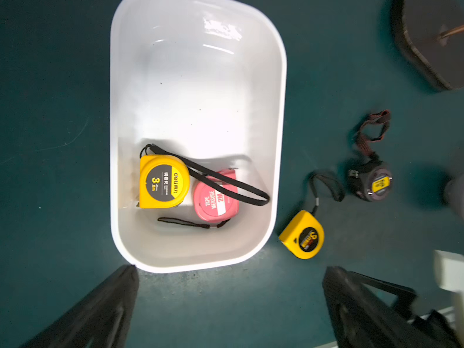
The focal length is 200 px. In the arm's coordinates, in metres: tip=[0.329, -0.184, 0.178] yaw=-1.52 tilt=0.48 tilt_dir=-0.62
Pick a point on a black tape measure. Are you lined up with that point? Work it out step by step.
Black tape measure: at (370, 177)
Where the gripper would land: (193, 200)
Error right in the picture ~ 0.266 m
Error up in the picture ~ 0.014 m
Picture right, in the arm's axes = (cos(yaw), sin(yaw)) = (cos(-1.52), sin(-1.52)) = (0.051, -0.999)
Picture up, in the arm's axes = (-sin(yaw), cos(yaw)) = (0.999, 0.051)
Move = error right * picture right + error up * picture up = 0.266 * (0.051, -0.999) + 0.014 * (0.999, 0.051) = (0.028, -0.265) m
New position = tip + move = (0.329, -0.184) + (0.028, -0.265) = (0.357, -0.449) m
Distance to move = sqrt(0.028**2 + (-0.265)**2) = 0.266 m
Lined up (within 0.02 m)? 0.266 >= 0.02, so no
